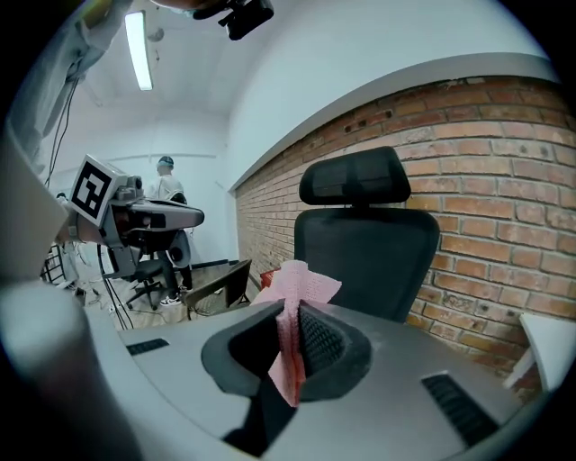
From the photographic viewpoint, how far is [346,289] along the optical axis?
51.7 cm

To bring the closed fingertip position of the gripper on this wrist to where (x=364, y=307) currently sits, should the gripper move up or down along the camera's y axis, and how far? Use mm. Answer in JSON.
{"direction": "down", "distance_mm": 257}

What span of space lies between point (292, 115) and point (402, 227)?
35.77 inches

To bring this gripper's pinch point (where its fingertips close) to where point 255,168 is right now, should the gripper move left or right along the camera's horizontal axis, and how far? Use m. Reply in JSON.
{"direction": "left", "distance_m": 0.400}

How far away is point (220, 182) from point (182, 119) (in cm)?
181.6

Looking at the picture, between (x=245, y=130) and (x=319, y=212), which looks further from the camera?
(x=245, y=130)

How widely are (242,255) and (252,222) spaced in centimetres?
98.7

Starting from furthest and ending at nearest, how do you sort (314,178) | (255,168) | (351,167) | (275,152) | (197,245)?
(197,245)
(255,168)
(275,152)
(314,178)
(351,167)

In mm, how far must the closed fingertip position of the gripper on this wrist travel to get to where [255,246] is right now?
1866

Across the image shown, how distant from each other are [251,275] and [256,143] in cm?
191.9

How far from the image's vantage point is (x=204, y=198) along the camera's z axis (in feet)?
8.29

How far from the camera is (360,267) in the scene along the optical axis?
488 mm

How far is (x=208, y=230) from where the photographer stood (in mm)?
2603

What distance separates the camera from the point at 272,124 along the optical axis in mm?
966

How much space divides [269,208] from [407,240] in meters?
1.24

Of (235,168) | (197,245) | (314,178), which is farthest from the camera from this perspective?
(197,245)

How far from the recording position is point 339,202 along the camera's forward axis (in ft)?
1.62

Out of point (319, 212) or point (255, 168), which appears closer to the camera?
point (319, 212)

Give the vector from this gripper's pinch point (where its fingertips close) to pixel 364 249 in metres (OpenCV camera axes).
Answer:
(0.295, 0.027, 0.377)

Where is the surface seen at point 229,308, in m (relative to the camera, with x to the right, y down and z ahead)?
(-0.444, 0.586, 0.875)

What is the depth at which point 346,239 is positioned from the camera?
21.13 inches

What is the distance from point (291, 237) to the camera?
1127 millimetres

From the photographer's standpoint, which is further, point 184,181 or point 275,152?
point 184,181

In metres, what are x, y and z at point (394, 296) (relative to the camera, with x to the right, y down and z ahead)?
(0.364, 0.236, 0.378)

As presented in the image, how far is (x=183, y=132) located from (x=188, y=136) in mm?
167

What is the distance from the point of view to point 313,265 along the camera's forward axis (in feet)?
2.13

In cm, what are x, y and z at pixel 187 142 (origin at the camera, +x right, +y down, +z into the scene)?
(-219.2, -184.7, 221.8)
